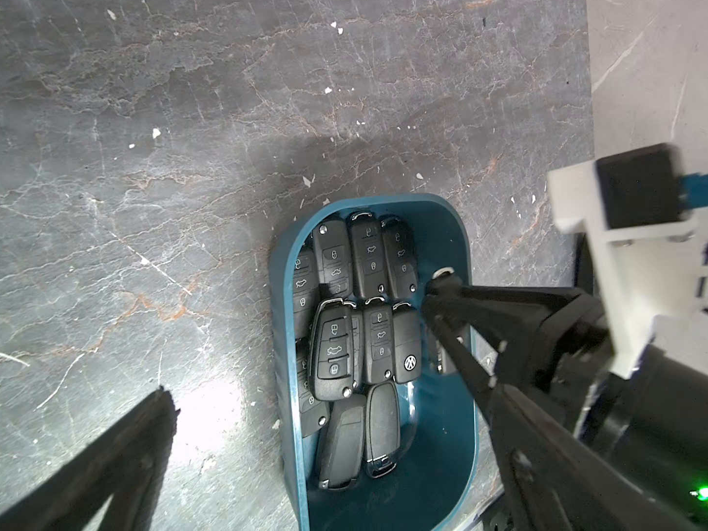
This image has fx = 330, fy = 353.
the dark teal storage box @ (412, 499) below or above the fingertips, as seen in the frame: Below
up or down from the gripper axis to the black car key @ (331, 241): Down
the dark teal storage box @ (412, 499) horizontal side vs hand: Right
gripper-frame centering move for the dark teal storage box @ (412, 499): 2.7 in right, 8.9 in down
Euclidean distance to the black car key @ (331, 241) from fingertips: 6.5 in
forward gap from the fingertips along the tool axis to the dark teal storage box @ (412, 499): 3.4 in
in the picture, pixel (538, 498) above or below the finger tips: Below
